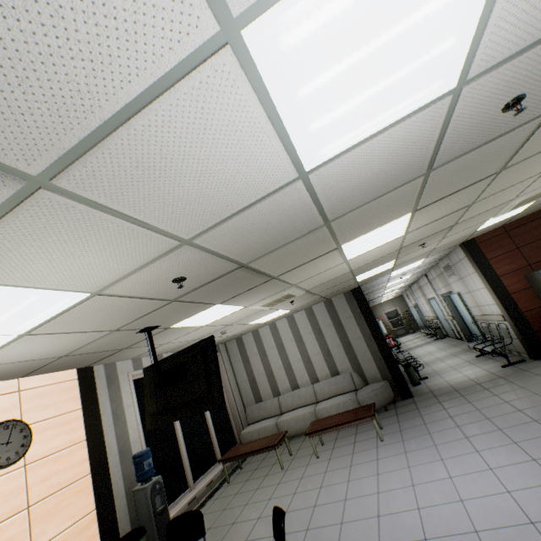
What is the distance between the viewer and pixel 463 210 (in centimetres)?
422

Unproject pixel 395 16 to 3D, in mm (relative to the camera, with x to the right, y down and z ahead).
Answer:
(486, -990, 1054)

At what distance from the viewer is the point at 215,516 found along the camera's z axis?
16.5 ft

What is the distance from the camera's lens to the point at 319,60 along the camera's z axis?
1.11 metres

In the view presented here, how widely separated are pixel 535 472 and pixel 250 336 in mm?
7174

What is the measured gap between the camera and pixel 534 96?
1.94m

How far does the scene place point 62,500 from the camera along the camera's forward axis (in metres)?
3.91

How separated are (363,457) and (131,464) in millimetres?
4295

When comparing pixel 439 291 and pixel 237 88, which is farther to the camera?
pixel 439 291

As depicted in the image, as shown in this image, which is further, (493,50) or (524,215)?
(524,215)

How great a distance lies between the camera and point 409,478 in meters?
3.96

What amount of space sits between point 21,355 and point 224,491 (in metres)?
5.13

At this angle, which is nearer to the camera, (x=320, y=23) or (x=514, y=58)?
(x=320, y=23)

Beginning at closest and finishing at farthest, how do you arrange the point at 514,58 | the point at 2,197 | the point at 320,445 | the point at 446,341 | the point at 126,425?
the point at 2,197 → the point at 514,58 → the point at 126,425 → the point at 320,445 → the point at 446,341

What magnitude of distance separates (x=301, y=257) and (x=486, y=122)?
2125 mm

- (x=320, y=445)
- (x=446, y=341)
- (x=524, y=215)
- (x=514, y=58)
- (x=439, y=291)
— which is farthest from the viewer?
(x=446, y=341)

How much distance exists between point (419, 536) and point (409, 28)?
4383 millimetres

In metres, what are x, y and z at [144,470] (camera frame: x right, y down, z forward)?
(-2.22, 3.51, 4.75)

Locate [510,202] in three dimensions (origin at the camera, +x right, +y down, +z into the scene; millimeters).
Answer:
(4291, -1219, 4844)

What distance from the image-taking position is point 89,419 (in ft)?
15.2

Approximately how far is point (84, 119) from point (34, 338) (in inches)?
111

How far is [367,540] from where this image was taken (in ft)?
10.3

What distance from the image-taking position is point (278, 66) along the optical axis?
1.07 metres
